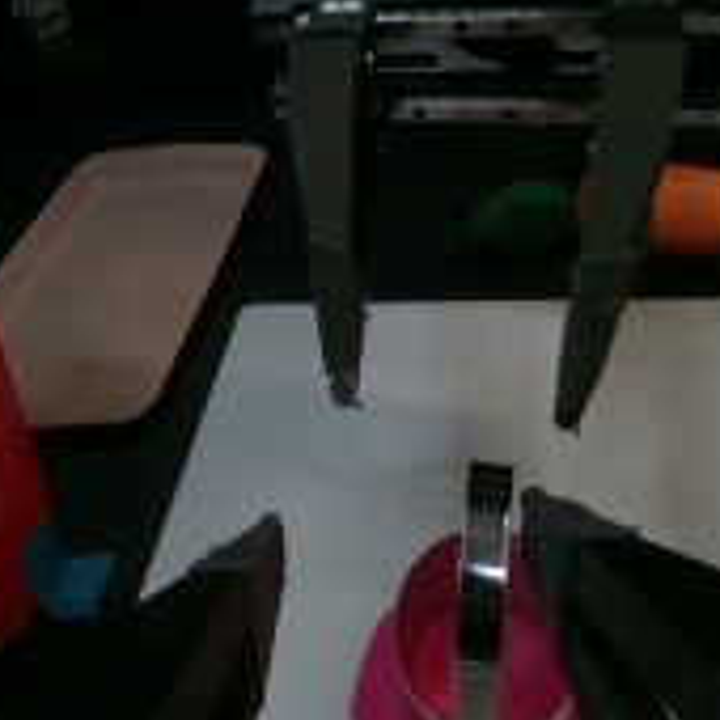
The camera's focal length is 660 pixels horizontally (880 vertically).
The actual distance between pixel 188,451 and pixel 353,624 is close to 4.4 inches.
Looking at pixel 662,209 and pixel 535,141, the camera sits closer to pixel 662,209.
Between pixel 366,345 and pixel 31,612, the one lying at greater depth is pixel 366,345.
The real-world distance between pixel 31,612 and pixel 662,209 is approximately 12.3 inches.
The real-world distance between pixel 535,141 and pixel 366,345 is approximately 7.1 inches.
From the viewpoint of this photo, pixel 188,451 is 12.3 inches away.
